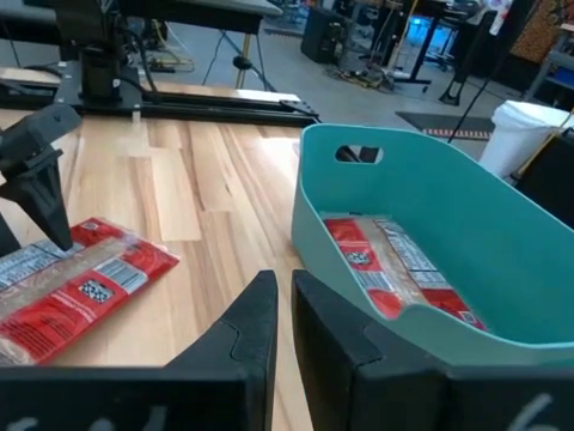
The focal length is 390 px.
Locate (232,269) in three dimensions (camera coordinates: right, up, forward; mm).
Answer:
(-53, -52, 370)

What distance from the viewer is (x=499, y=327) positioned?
0.375 meters

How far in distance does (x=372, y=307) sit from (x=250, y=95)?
59.0 centimetres

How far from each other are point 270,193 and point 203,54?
327.3 centimetres

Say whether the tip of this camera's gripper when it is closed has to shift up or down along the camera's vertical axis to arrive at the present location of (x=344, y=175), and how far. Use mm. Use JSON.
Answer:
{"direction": "up", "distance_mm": 64}

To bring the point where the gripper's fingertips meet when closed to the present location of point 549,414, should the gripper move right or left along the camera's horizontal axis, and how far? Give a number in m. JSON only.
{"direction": "right", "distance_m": 0.024}

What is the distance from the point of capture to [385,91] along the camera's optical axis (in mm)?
4102

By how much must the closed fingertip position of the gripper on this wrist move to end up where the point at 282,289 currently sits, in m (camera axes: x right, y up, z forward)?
(-0.005, -0.050, 0.257)

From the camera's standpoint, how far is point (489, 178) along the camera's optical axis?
1.280 feet

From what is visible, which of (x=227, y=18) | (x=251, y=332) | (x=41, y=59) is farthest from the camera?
(x=227, y=18)

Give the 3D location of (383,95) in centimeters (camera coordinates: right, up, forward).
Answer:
(94.8, 119.7, 395.7)

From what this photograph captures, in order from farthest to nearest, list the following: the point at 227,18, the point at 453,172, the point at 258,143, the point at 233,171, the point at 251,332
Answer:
the point at 227,18
the point at 258,143
the point at 233,171
the point at 453,172
the point at 251,332

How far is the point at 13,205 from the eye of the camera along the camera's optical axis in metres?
0.366

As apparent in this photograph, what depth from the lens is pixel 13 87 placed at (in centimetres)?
52.0

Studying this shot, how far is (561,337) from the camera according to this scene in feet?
1.057

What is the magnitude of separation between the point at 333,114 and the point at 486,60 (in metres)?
2.451

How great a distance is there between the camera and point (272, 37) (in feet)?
16.610

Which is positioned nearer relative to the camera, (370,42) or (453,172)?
(453,172)

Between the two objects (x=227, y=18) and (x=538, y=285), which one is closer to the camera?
(x=538, y=285)

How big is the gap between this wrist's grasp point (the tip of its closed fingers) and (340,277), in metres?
0.209

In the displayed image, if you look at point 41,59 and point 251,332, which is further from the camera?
point 41,59

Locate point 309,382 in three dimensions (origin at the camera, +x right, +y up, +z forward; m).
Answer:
(0.005, -0.040, 0.093)

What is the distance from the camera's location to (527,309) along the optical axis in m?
0.350

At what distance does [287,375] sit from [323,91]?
11.783 ft

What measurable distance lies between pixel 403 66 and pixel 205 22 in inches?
160.46

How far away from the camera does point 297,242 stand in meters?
0.407

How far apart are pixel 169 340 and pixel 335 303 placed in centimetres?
24.3
